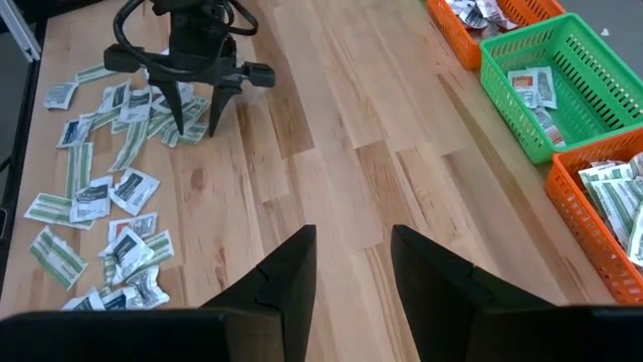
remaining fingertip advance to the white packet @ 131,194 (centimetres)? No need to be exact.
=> 28cm
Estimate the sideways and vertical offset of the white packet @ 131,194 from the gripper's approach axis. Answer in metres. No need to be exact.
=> left 0.26m; down 0.10m
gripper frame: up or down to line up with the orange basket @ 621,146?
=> down
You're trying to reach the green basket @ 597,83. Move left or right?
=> right
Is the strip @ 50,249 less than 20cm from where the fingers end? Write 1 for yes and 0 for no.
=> 0
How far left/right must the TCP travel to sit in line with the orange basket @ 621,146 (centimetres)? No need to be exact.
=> right 27cm
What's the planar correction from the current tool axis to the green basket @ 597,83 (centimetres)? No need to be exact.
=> right 28cm; up 3cm
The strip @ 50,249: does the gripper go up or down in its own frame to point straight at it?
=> down
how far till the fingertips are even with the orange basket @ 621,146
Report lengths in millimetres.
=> 206mm
